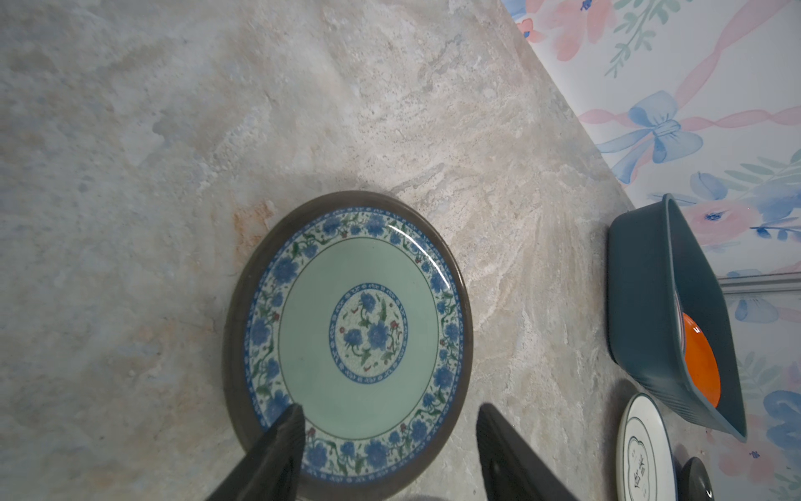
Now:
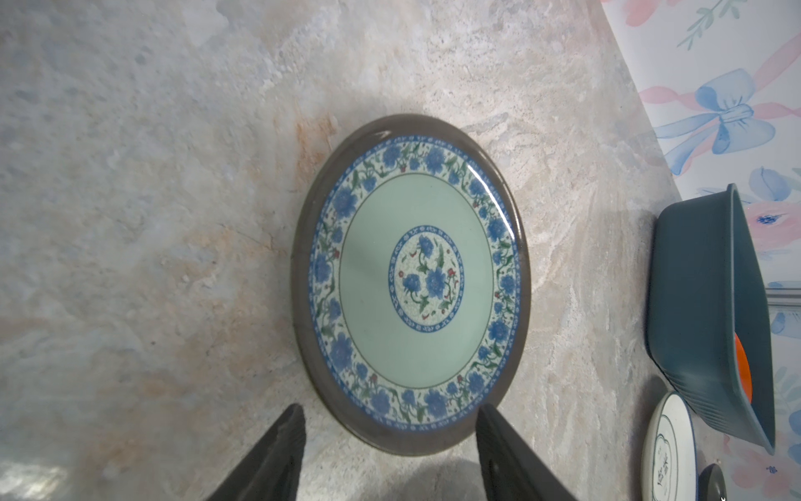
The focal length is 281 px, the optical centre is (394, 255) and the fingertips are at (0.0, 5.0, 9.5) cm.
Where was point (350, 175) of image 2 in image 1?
[289, 247]
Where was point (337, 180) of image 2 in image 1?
[276, 253]
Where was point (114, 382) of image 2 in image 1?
[65, 480]
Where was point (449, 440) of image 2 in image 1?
[385, 492]
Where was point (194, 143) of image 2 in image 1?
[136, 250]
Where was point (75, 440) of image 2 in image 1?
out of view
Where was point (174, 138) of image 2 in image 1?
[116, 250]
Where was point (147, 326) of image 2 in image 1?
[96, 423]
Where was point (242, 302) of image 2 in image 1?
[187, 385]
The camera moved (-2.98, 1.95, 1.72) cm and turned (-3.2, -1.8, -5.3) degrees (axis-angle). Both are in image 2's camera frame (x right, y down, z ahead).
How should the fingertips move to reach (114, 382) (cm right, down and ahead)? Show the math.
Match in image 1: (65, 480)
Lens distortion: small, but non-square pixels can throw off triangulation
Estimated depth: about 8.5 cm
Right of the camera: about -8.5 cm
Down from the camera: about 3.6 cm
From the fingertips = (right, down, depth) - fingertips = (-8.5, 3.6, 8.5) - (0.0, 5.0, 9.5) = (-8.5, -1.4, -1.0) cm
Between the fingers? no
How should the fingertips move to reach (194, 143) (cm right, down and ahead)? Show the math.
Match in image 1: (136, 250)
Lens distortion: small, but non-square pixels can throw off triangulation
Estimated depth: about 10.0 cm
Right of the camera: about -7.1 cm
Down from the camera: about -3.7 cm
From the fingertips = (right, down, depth) - fingertips = (-7.1, -3.7, 10.0) - (0.0, 5.0, 9.5) = (-7.1, -8.7, 0.5) cm
Between the fingers? no
